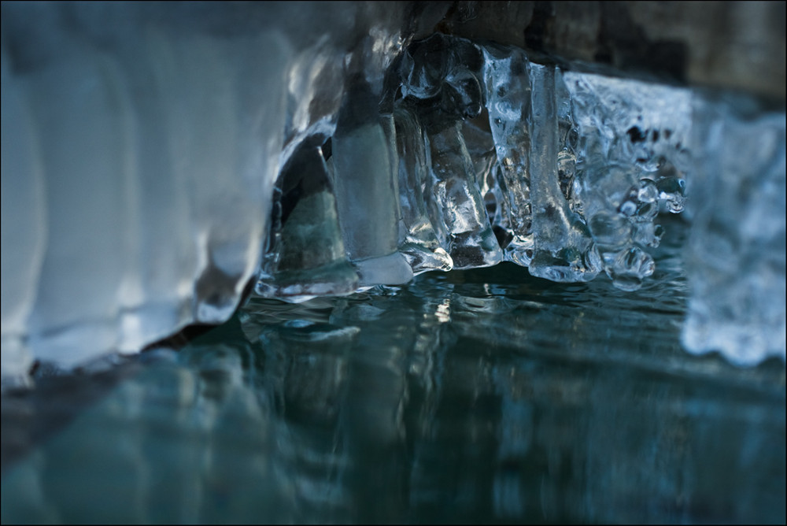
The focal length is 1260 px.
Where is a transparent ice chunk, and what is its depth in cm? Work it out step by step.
Position in the image: (511, 147)
Opposite edges: (504, 48), (519, 264)
Span in pixels = √((519 - 504)² + (264 - 48)²) = 217 px
Real span ≈ 15.0 cm
Distance from the camera = focal length × real span / span in pixels = 1260 × 15.0 / 217 = 87.1 cm
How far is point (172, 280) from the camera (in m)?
0.710
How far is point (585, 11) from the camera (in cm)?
73.4
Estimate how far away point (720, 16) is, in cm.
70.4
